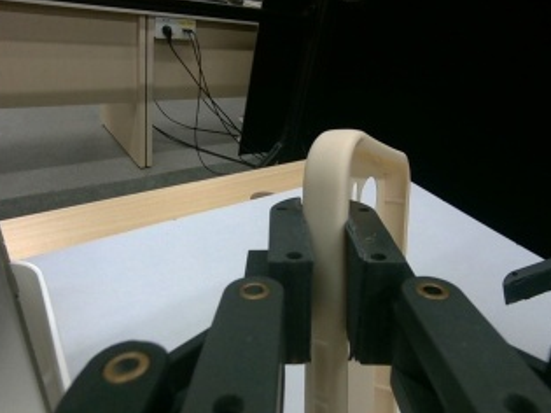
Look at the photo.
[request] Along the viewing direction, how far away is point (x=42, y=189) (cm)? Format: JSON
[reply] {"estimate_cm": 154}
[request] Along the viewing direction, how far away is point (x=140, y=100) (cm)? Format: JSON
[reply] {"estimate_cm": 163}
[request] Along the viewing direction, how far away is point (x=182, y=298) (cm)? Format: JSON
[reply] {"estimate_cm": 35}
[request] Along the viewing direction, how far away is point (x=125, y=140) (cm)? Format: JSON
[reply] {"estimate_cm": 188}
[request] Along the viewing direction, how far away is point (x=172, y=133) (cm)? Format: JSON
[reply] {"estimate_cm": 217}
